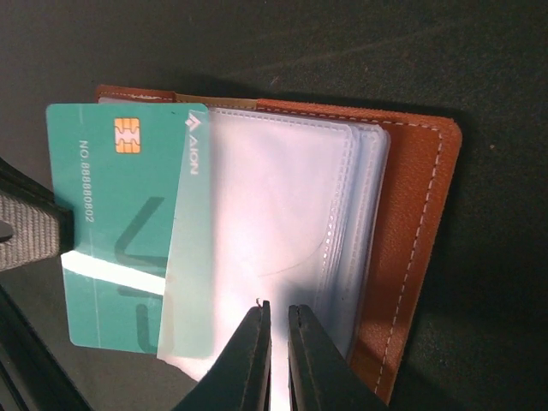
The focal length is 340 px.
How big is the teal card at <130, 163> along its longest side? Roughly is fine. 9 centimeters
